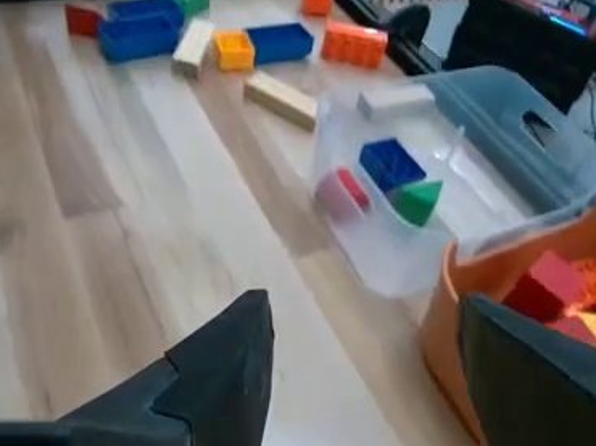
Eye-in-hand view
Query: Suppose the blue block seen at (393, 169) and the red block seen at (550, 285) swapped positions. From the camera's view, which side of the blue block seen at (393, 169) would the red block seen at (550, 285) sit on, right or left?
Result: left
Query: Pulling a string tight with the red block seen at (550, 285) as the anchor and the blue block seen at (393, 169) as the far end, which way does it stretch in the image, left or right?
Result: left
